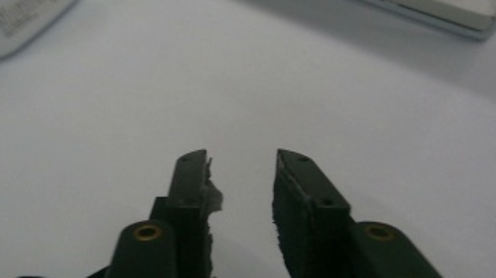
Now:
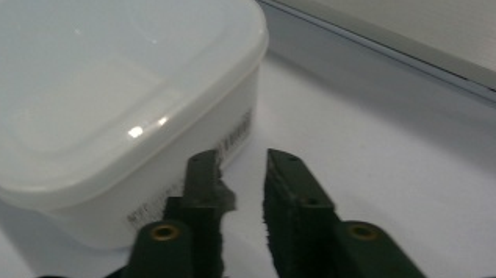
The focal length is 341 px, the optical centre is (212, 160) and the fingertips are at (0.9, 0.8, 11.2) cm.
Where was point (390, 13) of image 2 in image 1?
out of view
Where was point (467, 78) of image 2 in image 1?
out of view
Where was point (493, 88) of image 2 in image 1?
[402, 4]
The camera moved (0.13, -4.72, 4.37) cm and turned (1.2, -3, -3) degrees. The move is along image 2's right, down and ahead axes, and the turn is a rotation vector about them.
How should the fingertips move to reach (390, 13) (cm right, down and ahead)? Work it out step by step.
Same point in image 1: out of view, so can't triangulate
Estimated depth: about 19.4 cm
Right of the camera: about 10.2 cm
Down from the camera: about -8.5 cm
From the fingertips = (right, down, depth) - fingertips = (10.2, -8.5, 19.4) - (0.9, 0.8, 11.2) = (9.3, -9.3, 8.2) cm
Between the fingers? no
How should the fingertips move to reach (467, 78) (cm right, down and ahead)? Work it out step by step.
Same point in image 1: out of view, so can't triangulate
Estimated depth: about 17.3 cm
Right of the camera: about 13.1 cm
Down from the camera: about -4.2 cm
From the fingertips = (right, down, depth) - fingertips = (13.1, -4.2, 17.3) - (0.9, 0.8, 11.2) = (12.2, -5.0, 6.1) cm
Between the fingers? no
